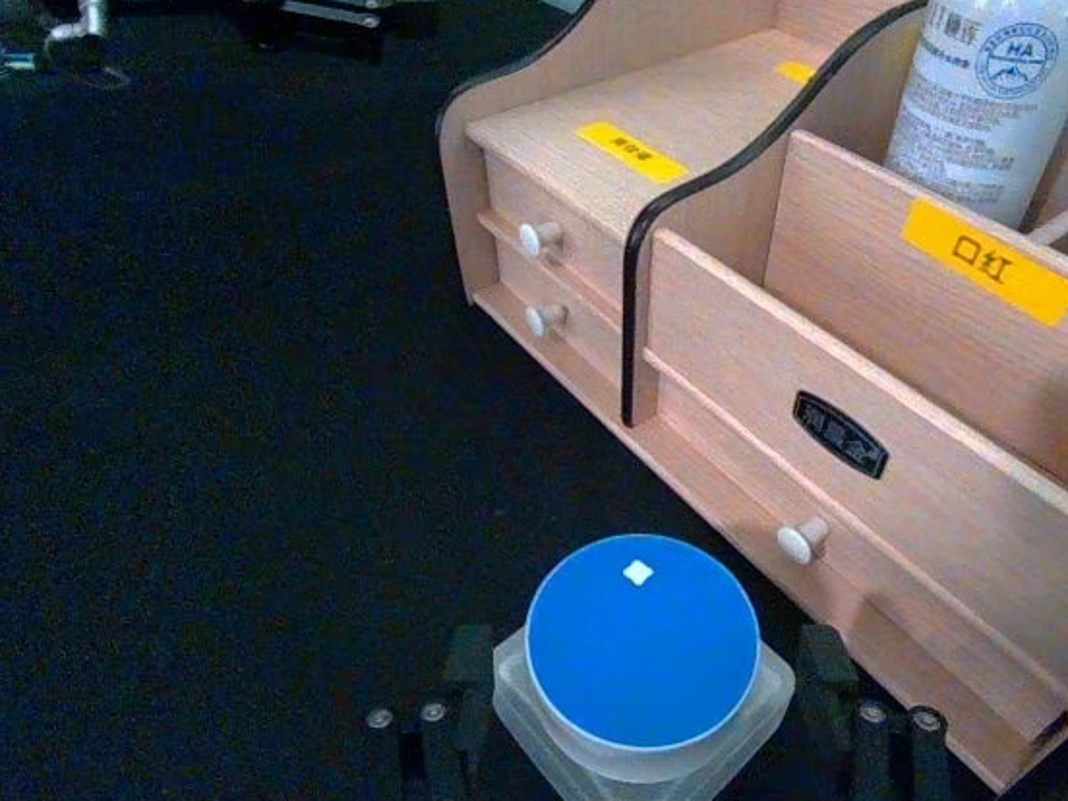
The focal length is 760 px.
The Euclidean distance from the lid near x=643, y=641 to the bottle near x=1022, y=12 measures 17.6 cm.
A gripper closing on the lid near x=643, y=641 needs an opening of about 5.2 cm.
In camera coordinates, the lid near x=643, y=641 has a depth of 17.2 cm.
